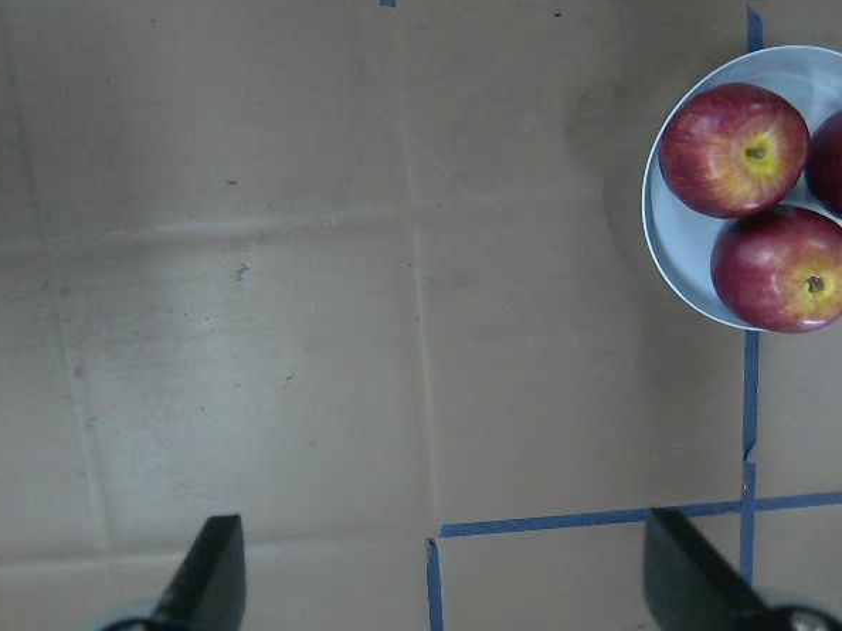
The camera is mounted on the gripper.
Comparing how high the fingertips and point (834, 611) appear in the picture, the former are higher.
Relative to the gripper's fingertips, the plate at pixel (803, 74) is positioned 25 cm to the right, 17 cm up and 28 cm forward.
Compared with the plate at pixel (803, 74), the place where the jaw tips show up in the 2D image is lower.
